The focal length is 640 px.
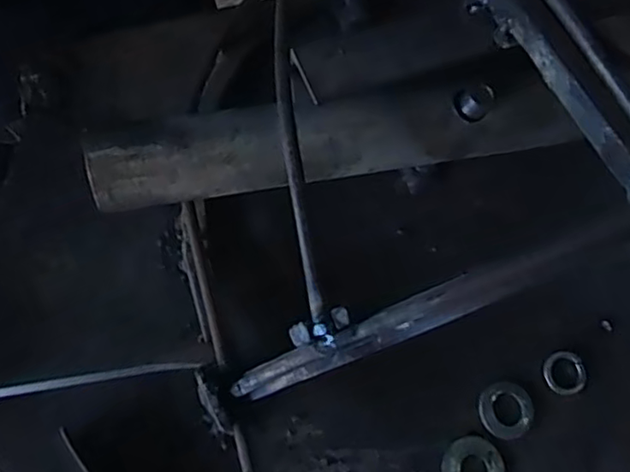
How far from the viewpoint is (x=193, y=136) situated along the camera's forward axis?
22.9 centimetres

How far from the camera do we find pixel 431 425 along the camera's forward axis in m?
0.270

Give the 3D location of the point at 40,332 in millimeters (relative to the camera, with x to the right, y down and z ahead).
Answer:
(-108, 38, 252)

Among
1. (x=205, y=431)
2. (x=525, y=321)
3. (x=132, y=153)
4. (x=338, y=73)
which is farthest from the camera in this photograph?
(x=525, y=321)

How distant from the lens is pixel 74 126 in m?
0.280

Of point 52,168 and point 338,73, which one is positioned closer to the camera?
point 338,73

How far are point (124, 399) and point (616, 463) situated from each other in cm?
21.1

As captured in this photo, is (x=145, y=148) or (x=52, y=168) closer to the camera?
(x=145, y=148)

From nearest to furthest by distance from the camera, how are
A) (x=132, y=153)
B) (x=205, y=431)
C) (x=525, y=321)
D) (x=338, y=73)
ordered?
(x=338, y=73) < (x=132, y=153) < (x=205, y=431) < (x=525, y=321)

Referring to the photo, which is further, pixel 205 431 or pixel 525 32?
pixel 205 431

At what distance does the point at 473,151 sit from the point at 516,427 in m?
0.119

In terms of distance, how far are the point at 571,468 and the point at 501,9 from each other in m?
0.191

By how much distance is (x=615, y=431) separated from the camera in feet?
0.937

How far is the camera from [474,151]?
0.258 metres

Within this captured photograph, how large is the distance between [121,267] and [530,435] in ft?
0.618

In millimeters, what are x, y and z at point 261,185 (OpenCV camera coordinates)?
(-20, -19, 243)

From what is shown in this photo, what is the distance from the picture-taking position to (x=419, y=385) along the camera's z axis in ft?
0.896

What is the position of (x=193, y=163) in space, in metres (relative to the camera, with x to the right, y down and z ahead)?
(-0.043, -0.026, 0.228)

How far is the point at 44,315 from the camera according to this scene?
25.5cm

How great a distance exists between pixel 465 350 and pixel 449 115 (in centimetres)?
10.3

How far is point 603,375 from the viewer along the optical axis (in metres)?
0.292

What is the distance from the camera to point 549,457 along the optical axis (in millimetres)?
274

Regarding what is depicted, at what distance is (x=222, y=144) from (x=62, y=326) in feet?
0.327
